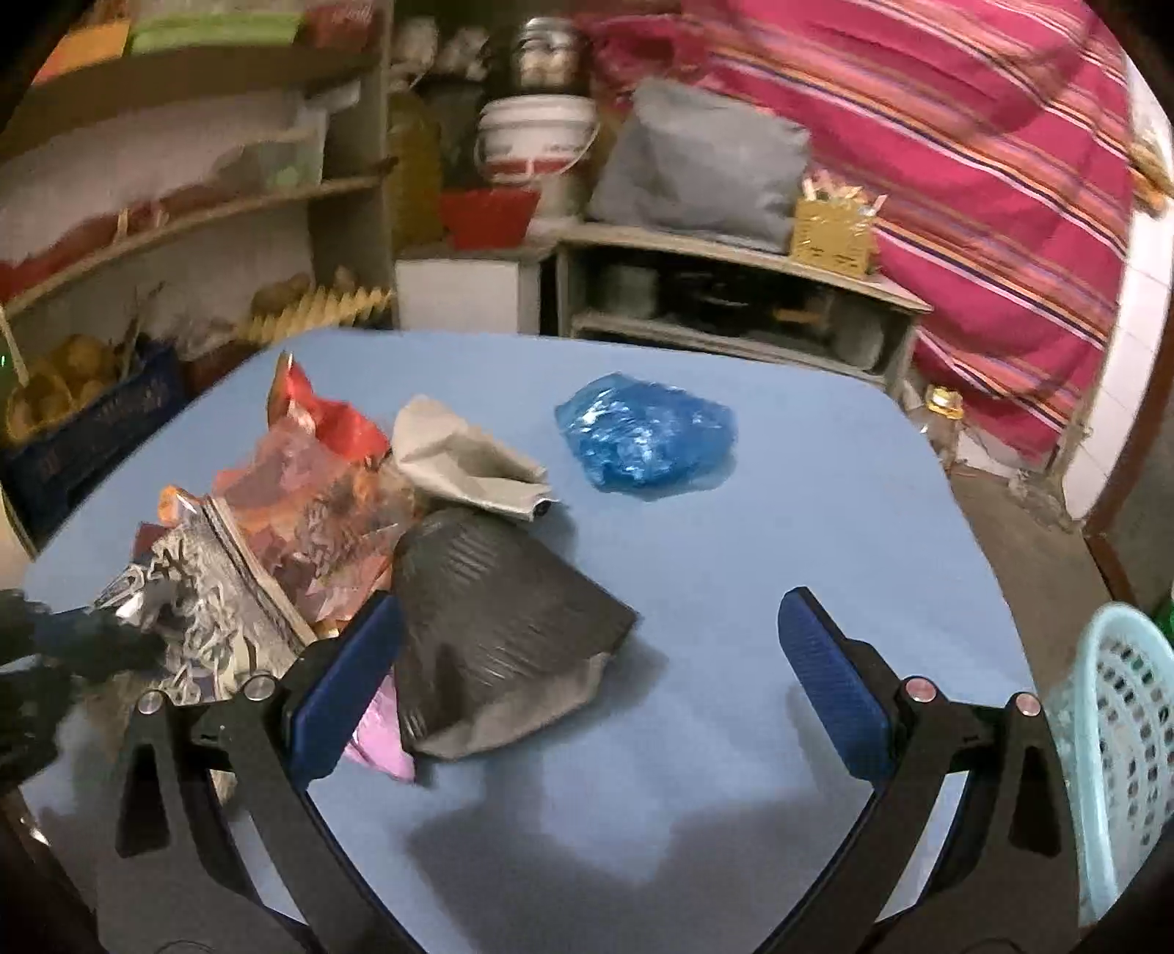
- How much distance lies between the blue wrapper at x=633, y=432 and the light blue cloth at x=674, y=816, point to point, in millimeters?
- 195 millimeters.
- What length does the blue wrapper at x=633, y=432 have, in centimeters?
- 11.2 centimeters.
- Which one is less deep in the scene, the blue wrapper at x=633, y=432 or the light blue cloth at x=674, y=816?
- The light blue cloth.
